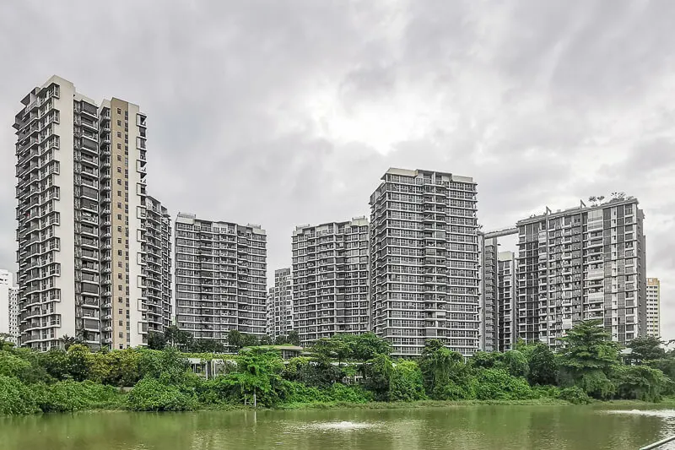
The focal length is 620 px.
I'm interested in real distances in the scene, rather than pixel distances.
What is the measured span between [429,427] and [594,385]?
28.3 metres

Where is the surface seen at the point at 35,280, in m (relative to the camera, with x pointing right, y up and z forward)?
(-30.95, -5.71, 63.72)

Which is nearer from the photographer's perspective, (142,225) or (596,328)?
(596,328)

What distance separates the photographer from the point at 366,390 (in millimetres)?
52250

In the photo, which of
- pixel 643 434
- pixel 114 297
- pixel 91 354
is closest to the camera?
pixel 643 434

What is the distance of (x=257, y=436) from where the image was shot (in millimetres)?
29562

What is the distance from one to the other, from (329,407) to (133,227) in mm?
32562

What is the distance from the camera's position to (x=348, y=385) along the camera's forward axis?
52.8 meters

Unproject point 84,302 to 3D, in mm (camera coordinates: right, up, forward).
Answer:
(-25913, -7960, 63688)

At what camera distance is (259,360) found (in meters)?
47.3

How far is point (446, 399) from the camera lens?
176 ft

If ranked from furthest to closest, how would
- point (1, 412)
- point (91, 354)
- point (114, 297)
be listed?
point (114, 297) > point (91, 354) > point (1, 412)

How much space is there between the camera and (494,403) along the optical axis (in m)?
54.7

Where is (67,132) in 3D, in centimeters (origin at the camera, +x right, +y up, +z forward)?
(-2819, 968, 6475)

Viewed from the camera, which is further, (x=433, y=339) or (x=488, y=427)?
(x=433, y=339)

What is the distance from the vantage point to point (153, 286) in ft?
259

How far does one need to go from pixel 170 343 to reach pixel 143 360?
30.6 meters

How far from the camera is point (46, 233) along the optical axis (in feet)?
208

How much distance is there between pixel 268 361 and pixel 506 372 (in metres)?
24.4

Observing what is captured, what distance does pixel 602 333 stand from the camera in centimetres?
5728

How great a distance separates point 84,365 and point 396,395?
82.2 feet

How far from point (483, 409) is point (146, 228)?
44.7 m

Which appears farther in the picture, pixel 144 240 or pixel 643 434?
pixel 144 240
